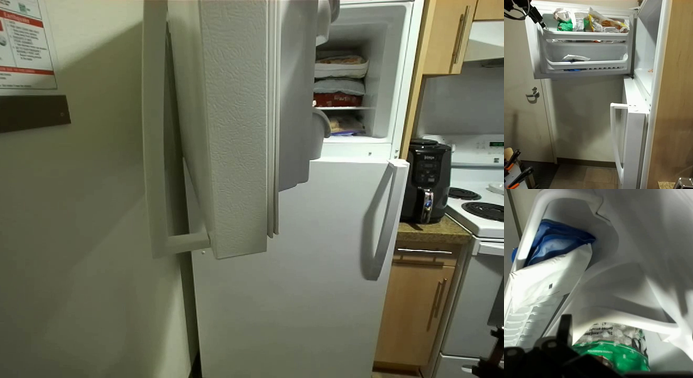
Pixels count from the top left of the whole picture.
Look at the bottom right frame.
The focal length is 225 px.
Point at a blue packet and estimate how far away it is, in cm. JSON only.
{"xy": [560, 239], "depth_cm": 35.6}
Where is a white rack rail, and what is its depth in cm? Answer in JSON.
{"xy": [621, 318], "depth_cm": 18.3}
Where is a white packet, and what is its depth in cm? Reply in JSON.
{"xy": [553, 273], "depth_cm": 35.2}
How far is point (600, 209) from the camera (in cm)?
29.3
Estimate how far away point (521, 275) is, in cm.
32.8
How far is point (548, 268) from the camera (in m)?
0.336
